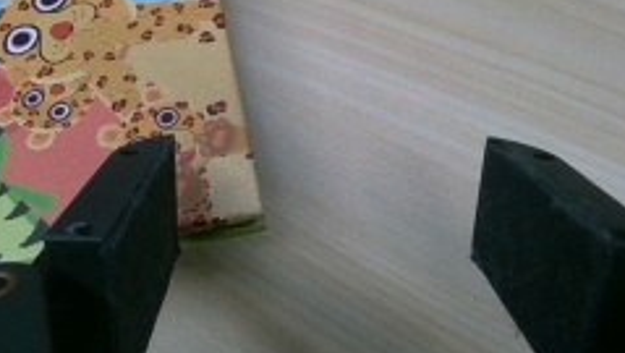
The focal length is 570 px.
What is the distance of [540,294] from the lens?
8.3 centimetres

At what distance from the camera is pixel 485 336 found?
128 millimetres

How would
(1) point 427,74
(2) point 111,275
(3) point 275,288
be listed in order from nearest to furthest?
(2) point 111,275 → (3) point 275,288 → (1) point 427,74

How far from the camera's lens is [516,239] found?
0.288 feet

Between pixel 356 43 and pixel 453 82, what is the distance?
0.029m

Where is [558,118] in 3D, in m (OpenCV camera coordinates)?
(0.063, -0.015, 0.150)

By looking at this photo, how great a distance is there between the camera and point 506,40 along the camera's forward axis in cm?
16.1

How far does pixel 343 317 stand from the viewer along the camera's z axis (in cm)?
12.9

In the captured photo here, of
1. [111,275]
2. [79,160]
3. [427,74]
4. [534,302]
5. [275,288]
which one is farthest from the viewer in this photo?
[427,74]

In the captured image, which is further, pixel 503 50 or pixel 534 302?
pixel 503 50

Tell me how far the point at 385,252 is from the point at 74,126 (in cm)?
7.5

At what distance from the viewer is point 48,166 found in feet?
0.364

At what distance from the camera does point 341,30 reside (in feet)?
0.537

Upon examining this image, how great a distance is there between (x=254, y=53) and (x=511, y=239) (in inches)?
3.79

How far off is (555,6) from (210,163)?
0.115 m

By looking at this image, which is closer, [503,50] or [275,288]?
[275,288]

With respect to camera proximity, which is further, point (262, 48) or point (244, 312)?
point (262, 48)

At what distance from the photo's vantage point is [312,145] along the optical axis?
14.8 centimetres

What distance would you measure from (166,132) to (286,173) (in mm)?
38

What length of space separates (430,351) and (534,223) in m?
0.053

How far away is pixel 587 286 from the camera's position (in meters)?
0.072

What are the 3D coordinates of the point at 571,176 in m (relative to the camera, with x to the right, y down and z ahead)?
(0.037, 0.000, 0.084)

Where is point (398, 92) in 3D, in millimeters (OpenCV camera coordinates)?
(23, -23, 154)
